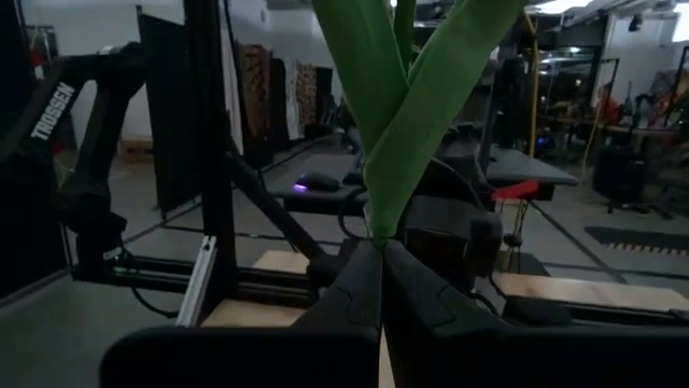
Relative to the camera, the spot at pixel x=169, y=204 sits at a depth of 10.5 ft.
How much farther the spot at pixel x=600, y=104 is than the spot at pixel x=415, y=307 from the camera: 14.3 ft.
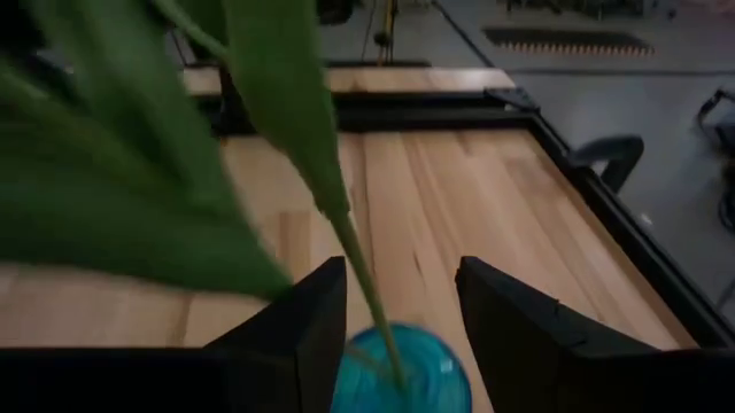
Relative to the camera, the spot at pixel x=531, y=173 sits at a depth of 1.4 ft.
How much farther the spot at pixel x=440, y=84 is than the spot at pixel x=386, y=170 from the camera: 0.5 ft.
